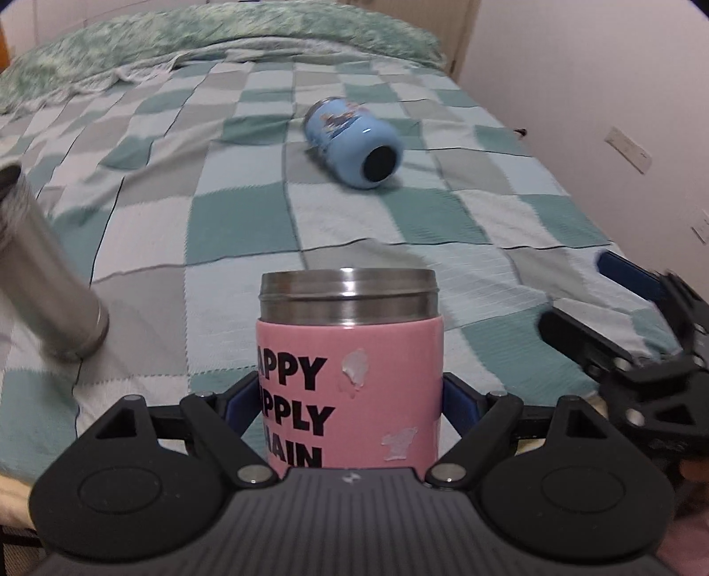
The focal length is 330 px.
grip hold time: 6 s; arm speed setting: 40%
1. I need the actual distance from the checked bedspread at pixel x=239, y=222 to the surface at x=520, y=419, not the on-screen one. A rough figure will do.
282 millimetres
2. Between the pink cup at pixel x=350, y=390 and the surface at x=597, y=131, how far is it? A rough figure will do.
1640 millimetres
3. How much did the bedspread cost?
Can't tell from the photo.
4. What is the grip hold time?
The grip hold time is 6 s.
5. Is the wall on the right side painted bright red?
No, it's a pale, whitish colour.
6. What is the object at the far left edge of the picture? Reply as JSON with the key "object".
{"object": "shiny silver metal cylinder"}
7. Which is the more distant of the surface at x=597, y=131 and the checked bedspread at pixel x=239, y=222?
the surface at x=597, y=131
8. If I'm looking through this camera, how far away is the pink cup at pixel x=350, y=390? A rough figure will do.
98 millimetres
